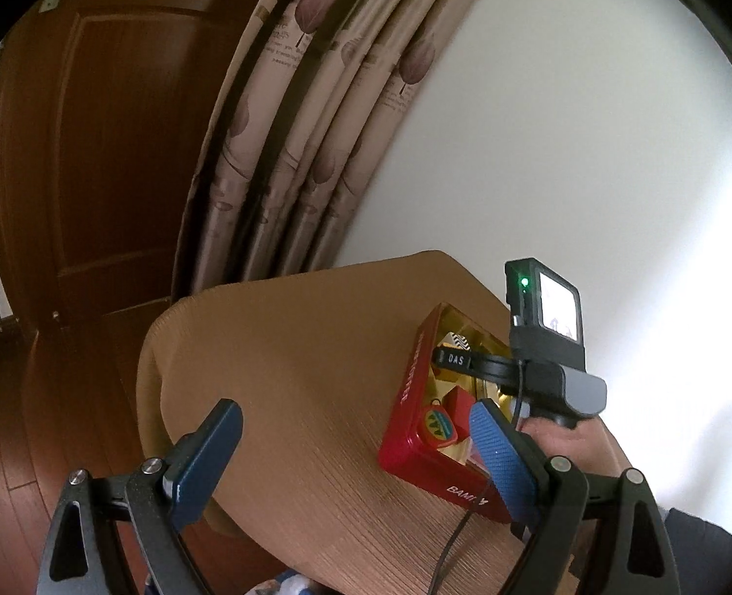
Input: Which is closer to where the photo was taken from, the spot at (414,93) or the spot at (410,571)?
[A] the spot at (410,571) [B] the spot at (414,93)
Output: [A] the spot at (410,571)
Input: I'm checking: the spot at (436,510) further than 10 centimetres from the camera?
[A] Yes [B] No
Output: [A] Yes
Input: Range to the spot at (341,529)?
[A] 7 centimetres [B] 18 centimetres [C] 27 centimetres [D] 11 centimetres
Output: [B] 18 centimetres
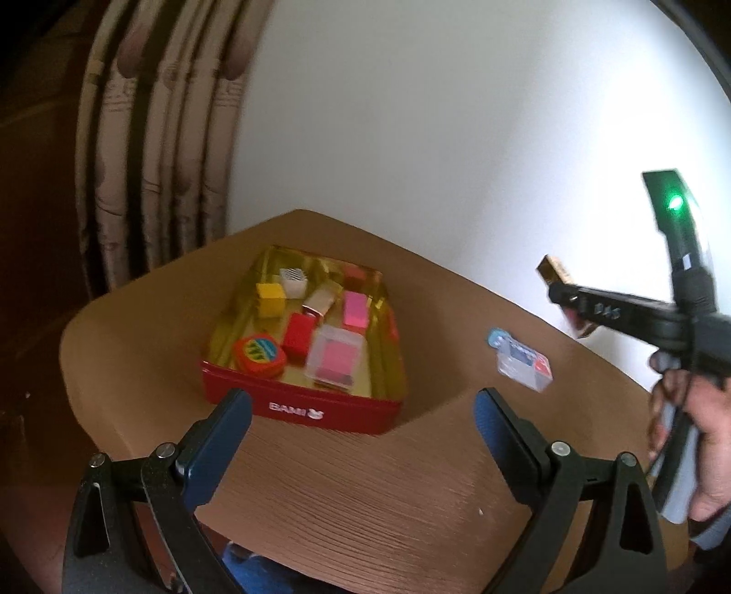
Input: Which is closer to where the photo was taken from, the spot at (394,350) or the spot at (305,217)?
[A] the spot at (394,350) [B] the spot at (305,217)
Output: [A] the spot at (394,350)
Input: I'm checking: the spot at (385,151) further than 70 centimetres from the camera?
[A] Yes [B] No
Output: [B] No
Input: Range to the spot at (239,499)?
[A] 16 centimetres [B] 32 centimetres [C] 8 centimetres [D] 4 centimetres
Output: [A] 16 centimetres
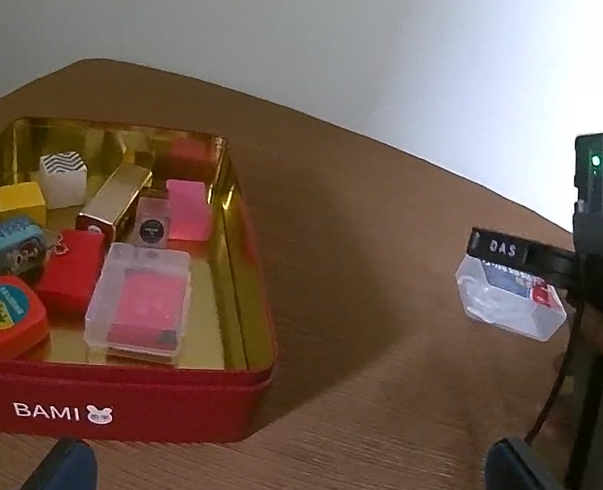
Input: Which is closer to where the photo was taken from, the spot at (505,275) or the spot at (366,224)?
[A] the spot at (366,224) [B] the spot at (505,275)
Output: [B] the spot at (505,275)
Input: I'm checking: the spot at (224,2) further than 120 centimetres from the camera?
[A] Yes [B] No
Output: [B] No
Input: Range to the spot at (525,261)?
[A] 48 centimetres [B] 196 centimetres [C] 24 centimetres [D] 97 centimetres
Output: [C] 24 centimetres
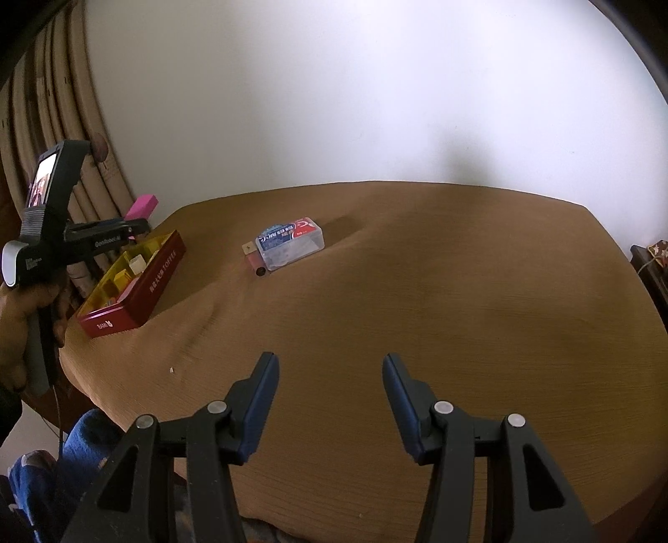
Input: Which is closer to where the photo was taken from, the spot at (243,180) or the spot at (247,386)?
[A] the spot at (243,180) [B] the spot at (247,386)
Output: [B] the spot at (247,386)
Input: I'm checking: the spot at (354,297) further than 10 centimetres from the camera?
[A] Yes [B] No
Output: [A] Yes
Input: Range to the spot at (389,336)?
[A] 37 centimetres [B] 58 centimetres [C] 15 centimetres [D] 23 centimetres
Output: [D] 23 centimetres
